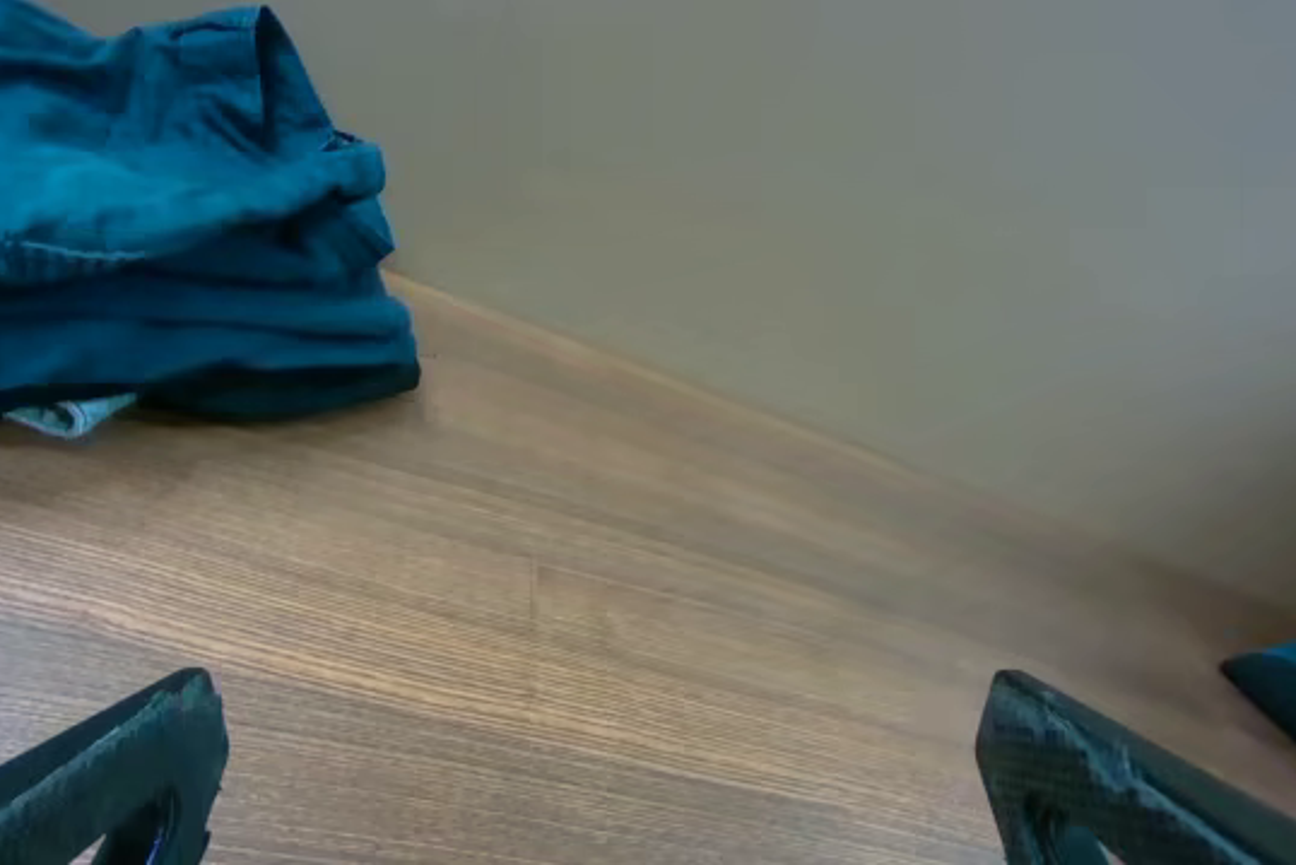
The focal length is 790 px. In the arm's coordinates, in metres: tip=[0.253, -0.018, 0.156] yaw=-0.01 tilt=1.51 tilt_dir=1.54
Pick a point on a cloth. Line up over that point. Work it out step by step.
Cloth: at (116, 237)
Going straight down, the gripper lands: below the image
Offset right in the image ≈ -0.163 m
Offset up in the image ≈ 0.214 m
Image right, in the arm's axes = (cos(yaw), sin(yaw)) = (cos(-0.01), sin(-0.01)) = (1.000, -0.010)
Image up, in the arm's axes = (-sin(yaw), cos(yaw)) = (0.010, 1.000)
Move = offset right × image right + offset up × image up = -0.163 × (1.000, -0.010) + 0.214 × (0.010, 1.000) = (-0.161, 0.216) m
Target = tip + move = (0.253, -0.018) + (-0.161, 0.216) = (0.092, 0.198) m
Length of the move = √((-0.161)² + 0.216²) = 0.269 m
Lined up before the move (within 0.02 m)? 0.269 ≥ 0.02, so no
